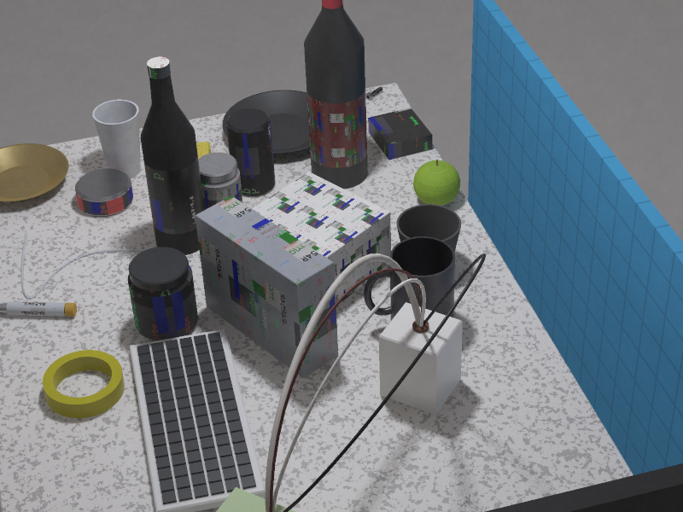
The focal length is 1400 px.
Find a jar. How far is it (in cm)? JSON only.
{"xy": [162, 293], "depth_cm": 182.9}
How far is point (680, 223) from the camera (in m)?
3.355
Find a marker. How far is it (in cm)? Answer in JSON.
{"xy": [38, 309], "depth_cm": 192.2}
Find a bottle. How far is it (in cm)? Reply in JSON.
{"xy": [171, 165], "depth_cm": 193.0}
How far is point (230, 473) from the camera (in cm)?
167.0
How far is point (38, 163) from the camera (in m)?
2.216
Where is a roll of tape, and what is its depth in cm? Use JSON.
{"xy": [87, 402], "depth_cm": 176.3}
